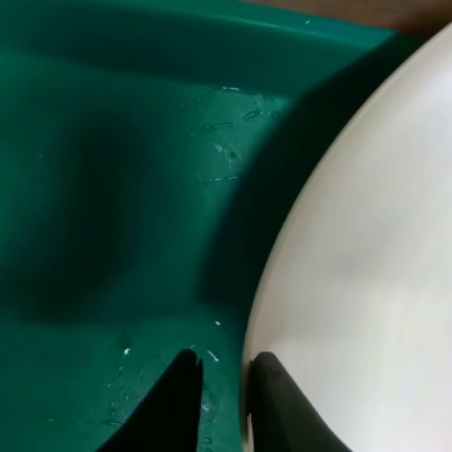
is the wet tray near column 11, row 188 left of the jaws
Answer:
Yes.
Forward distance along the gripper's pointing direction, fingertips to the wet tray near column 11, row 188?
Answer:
Approximately 2.3 cm.
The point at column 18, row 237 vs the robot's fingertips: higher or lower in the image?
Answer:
Higher.
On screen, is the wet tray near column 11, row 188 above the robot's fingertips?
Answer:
Yes.
